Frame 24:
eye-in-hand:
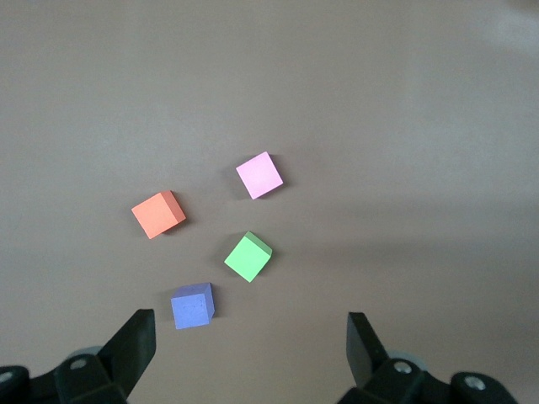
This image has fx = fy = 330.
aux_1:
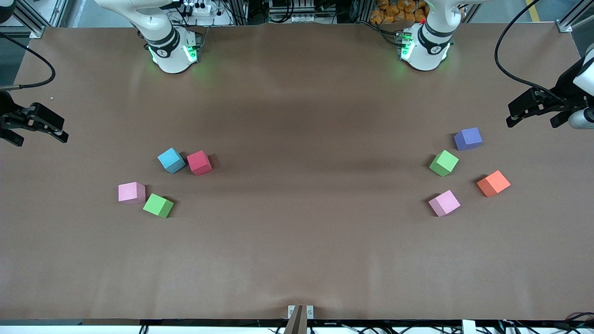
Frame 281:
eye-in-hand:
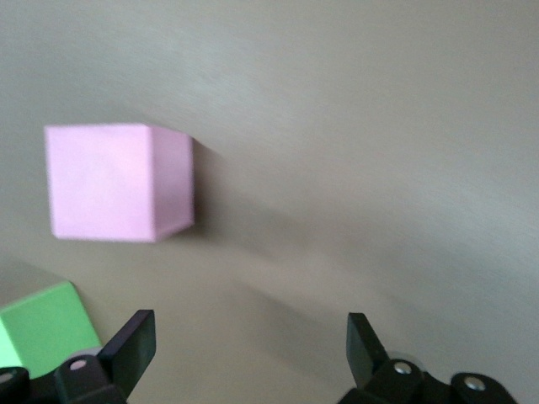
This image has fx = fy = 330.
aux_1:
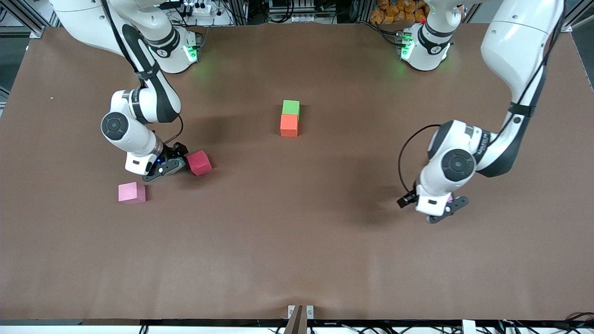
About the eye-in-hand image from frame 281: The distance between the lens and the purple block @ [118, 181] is 7 in.
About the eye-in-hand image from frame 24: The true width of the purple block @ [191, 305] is 3 in.
